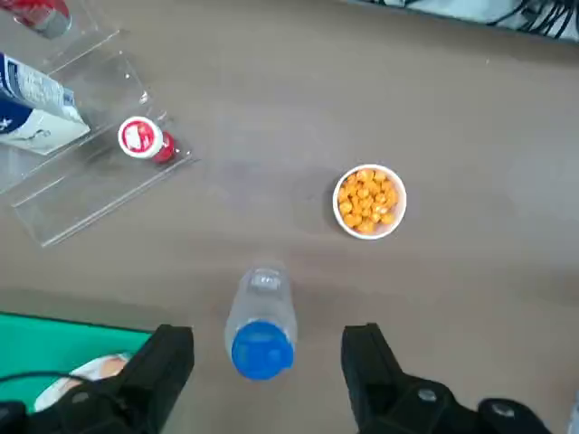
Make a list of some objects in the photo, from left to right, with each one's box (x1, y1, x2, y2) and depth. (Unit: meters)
green mat: [0, 313, 152, 411]; 0.592 m
clear plastic tray: [0, 0, 119, 74]; 0.559 m
clear plastic tray: [0, 44, 150, 193]; 0.569 m
blue white carton: [0, 52, 90, 156]; 0.433 m
clear plastic tray: [9, 106, 194, 247]; 0.581 m
red bottle: [118, 117, 176, 163]; 0.475 m
clear bottle blue cap: [232, 320, 294, 381]; 0.369 m
white bowl: [332, 164, 406, 240]; 0.563 m

